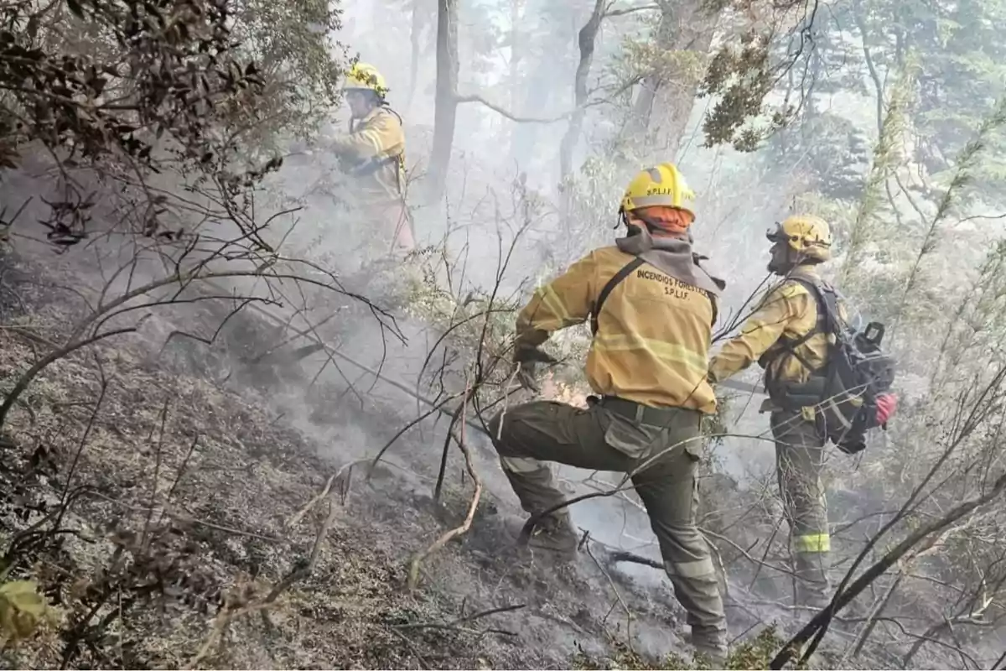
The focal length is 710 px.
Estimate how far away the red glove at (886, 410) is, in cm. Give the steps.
Edges: (886, 393), (886, 425)
Physical size ≈ 22.9 cm
Size in the image = 425 - 393 = 32 px
Depth = focal length · physical size / size in the image = 710 · 22.9 / 32 = 508.1 cm
